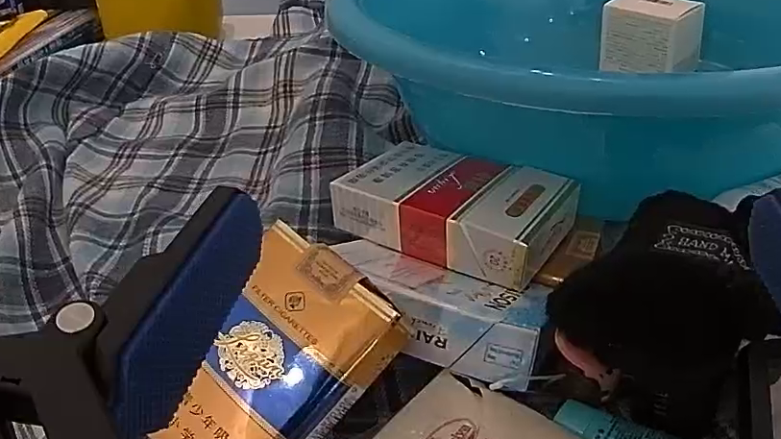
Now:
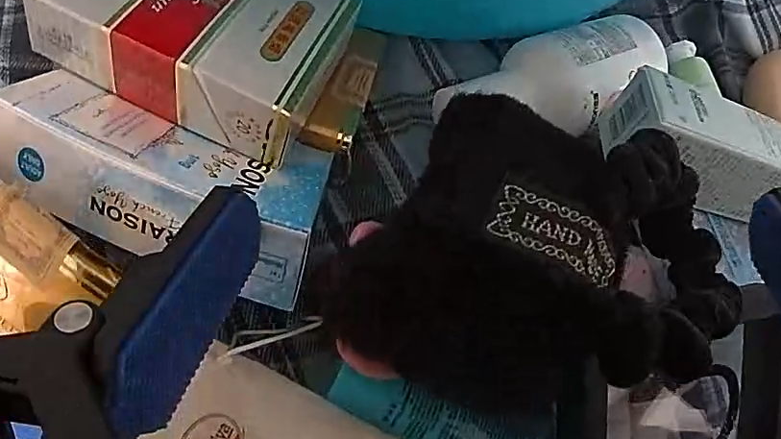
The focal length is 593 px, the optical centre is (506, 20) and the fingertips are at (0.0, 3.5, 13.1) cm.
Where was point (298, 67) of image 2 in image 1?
[533, 219]
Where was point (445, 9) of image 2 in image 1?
[647, 185]
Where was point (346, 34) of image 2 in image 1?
[570, 206]
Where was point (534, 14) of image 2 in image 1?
[723, 177]
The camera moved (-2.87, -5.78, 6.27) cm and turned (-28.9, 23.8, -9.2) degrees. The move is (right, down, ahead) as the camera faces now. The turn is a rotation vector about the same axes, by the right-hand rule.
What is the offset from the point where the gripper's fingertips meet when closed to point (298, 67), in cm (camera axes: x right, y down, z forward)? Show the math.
Same point in image 1: (533, 219)
Lens distortion: small
Without the rotation = (533, 219) rotated by (28.9, -23.8, 9.2) degrees = (266, -108)
Parallax in y = -108 - 67 = -175 px
Pixels from centre = -108 - 20 = -128 px
Depth = (focal length × move down - pixels from centre × move ahead) / parallax = (593 × (-5.78) - (-128) × 6.27) / (-175) = (-3427.54 - (-802.56)) / (-175) = -2624.98 / (-175) = 15.0 cm
Right of the camera ≈ -5.5 cm
Down from the camera ≈ 1.3 cm
From the fingertips = (right, down, depth) - fingertips = (-5.5, 1.3, 15.0) - (0.0, 3.5, 13.1) = (-5.5, -2.2, 1.9) cm
Between the fingers? no
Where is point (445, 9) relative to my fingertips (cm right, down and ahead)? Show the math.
Same point in image 1: (647, 185)
Lens distortion: too large to triangulate
Depth by eye ≈ 18.3 cm
Right of the camera = (x - centre x) × depth / focal length = (445 - 506) × 18.3 / 593 = -1.9 cm
Down from the camera = (y - centre y) × depth / focal length = (9 - 20) × 18.3 / 593 = -0.3 cm
From the fingertips = (right, down, depth) - fingertips = (-1.9, -0.3, 18.3) - (0.0, 3.5, 13.1) = (-1.9, -3.8, 5.2) cm
Between the fingers? no
